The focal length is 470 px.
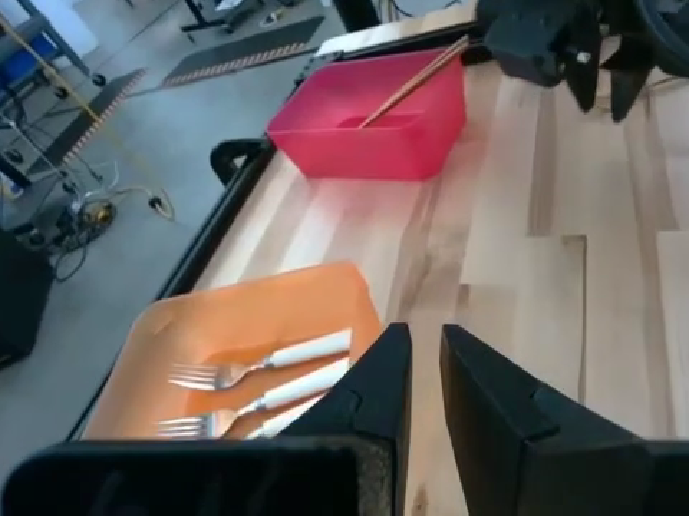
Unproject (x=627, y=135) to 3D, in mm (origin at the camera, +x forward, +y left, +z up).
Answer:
(366, -235, 102)

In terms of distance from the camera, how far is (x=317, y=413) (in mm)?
65

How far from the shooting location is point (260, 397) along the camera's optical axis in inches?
13.29

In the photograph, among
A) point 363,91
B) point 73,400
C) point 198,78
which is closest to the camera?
point 363,91

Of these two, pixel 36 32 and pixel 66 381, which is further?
pixel 36 32

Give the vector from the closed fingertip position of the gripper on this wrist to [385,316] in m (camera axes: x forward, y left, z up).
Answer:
(0.244, -0.012, -0.024)

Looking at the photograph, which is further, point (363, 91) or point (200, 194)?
point (200, 194)

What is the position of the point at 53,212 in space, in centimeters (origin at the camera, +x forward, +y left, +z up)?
(296.1, 175.8, 27.5)

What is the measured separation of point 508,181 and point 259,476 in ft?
1.288

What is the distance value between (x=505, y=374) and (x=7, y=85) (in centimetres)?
451.9

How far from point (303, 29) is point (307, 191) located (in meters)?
3.312

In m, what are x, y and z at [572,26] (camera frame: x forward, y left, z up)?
(0.252, -0.128, 0.131)

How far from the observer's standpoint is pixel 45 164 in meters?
3.374

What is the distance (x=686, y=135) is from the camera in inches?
13.39

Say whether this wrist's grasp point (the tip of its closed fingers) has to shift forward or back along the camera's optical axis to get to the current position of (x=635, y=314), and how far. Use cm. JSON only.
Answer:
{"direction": "forward", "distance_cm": 16.1}

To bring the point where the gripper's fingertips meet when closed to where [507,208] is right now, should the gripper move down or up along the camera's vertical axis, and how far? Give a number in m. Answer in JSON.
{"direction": "up", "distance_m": 0.061}

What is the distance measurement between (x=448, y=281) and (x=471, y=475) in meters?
0.277

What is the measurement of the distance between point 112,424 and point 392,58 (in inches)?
16.31

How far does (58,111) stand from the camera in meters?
4.101

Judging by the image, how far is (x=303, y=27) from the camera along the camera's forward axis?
11.238ft

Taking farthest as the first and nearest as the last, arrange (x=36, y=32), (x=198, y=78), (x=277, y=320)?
(x=36, y=32) → (x=198, y=78) → (x=277, y=320)

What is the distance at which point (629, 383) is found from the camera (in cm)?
24.6

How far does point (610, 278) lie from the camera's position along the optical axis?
0.292 m

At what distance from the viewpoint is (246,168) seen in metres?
0.567

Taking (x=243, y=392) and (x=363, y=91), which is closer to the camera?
(x=243, y=392)

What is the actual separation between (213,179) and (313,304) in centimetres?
230.7

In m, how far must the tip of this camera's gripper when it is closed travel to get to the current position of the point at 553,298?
0.226
